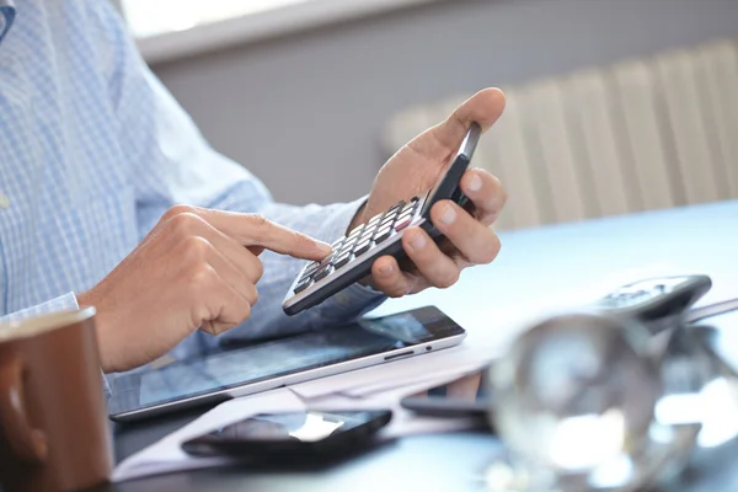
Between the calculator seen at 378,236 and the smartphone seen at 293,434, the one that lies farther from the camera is the calculator.
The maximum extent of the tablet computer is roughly 23 centimeters.
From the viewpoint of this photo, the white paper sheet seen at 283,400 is 85 centimeters away.
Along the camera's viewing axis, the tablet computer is 94 centimeters out.
